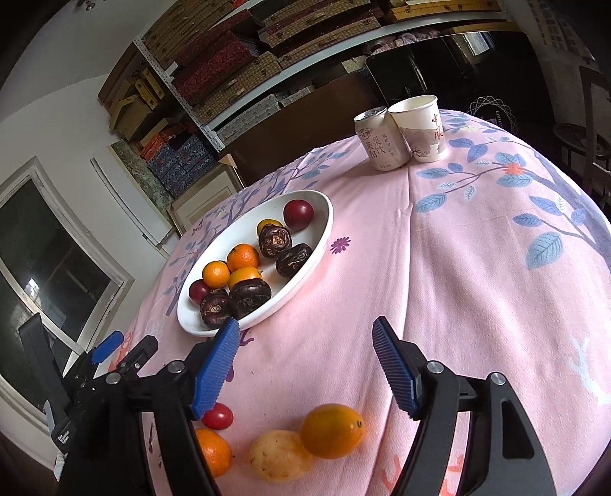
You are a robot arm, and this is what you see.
Operator: What is the depth value of the drink can at pixel column 378, row 139, in cm? Roughly is fine. Number only.
Robot: 29
Operator: The point at column 261, row 453 — depth, in cm? Roughly is fine. Number only.
Robot: 11
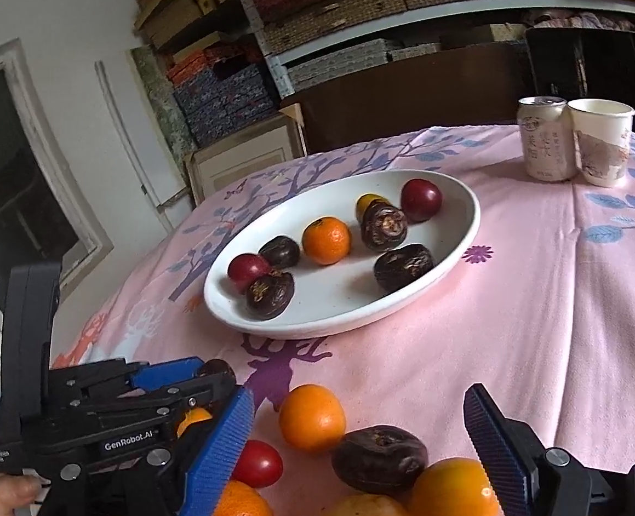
Operator: What is the depth value of the drink can at pixel column 544, row 139, in cm? Roughly is fine. Number only.
Robot: 28
Operator: The dark chestnut at pixel column 380, row 459 — depth, in cm? Roughly is fine. Number only.
Robot: 12
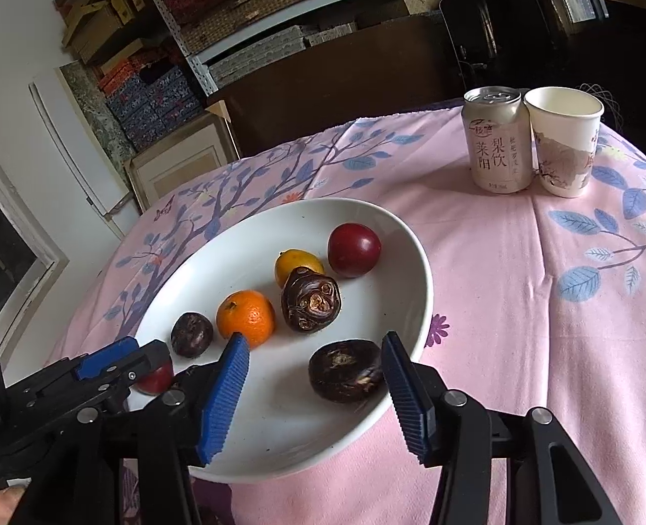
Operator: What is the depth value of the paper cup at pixel column 564, row 148, in cm? Roughly is fine. Number only.
Robot: 18
Operator: The can at pixel column 498, row 141 — depth, in cm? Roughly is fine. Number only.
Robot: 21
